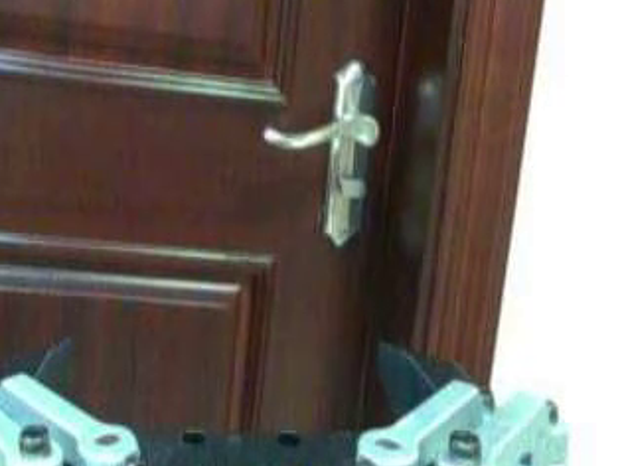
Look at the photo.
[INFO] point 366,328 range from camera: 0.796 m
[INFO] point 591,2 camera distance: 0.695 m
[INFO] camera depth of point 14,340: 0.703 m
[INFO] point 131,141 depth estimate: 0.694 m
